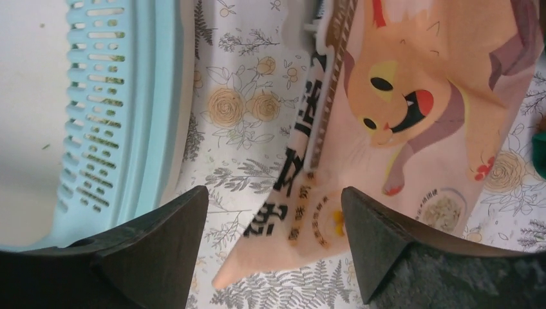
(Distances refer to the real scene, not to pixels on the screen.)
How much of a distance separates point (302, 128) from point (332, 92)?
0.027 meters

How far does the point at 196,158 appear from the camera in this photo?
0.295 metres

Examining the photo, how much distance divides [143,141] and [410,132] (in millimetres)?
175

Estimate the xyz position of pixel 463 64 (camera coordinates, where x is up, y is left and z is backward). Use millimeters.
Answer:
(59, -119, -174)

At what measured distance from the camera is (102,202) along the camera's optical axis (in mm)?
198

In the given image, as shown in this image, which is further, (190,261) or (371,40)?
(371,40)

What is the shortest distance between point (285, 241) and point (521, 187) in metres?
0.234

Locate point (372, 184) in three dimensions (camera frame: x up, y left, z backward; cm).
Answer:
(-1.6, -5.9, -17.0)

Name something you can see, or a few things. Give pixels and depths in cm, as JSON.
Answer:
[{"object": "bench", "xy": [244, 103], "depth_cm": 27.6}, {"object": "litter box", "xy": [151, 96], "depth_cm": 18.8}, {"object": "peach bag", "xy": [412, 129], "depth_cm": 16.7}]

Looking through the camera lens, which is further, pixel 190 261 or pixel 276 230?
pixel 276 230

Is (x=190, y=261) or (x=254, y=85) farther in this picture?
(x=254, y=85)

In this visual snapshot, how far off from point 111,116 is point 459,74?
229 millimetres

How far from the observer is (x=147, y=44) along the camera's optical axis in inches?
7.08

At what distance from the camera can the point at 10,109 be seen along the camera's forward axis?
12.71 inches

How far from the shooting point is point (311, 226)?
0.158m

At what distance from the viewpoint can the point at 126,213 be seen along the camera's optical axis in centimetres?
20.0

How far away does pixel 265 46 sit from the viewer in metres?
0.264

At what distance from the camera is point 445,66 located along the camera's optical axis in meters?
0.171
